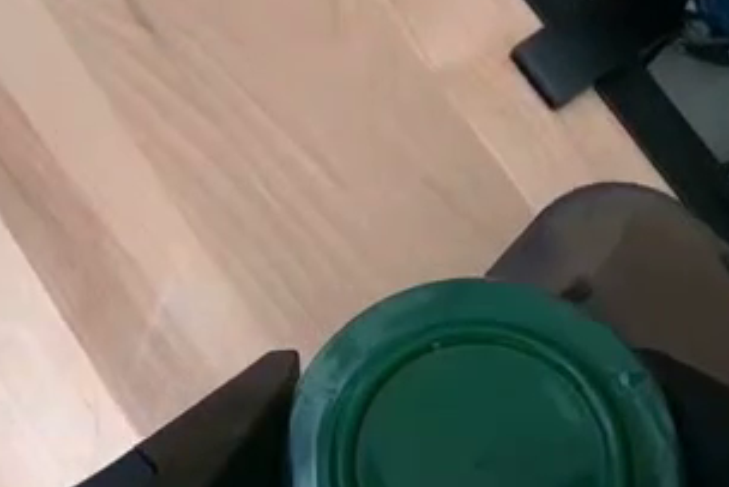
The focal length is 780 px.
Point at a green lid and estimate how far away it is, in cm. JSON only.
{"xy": [485, 461], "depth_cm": 8.3}
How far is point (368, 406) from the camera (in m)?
0.086
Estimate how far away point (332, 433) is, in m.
0.085
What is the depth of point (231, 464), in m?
0.072
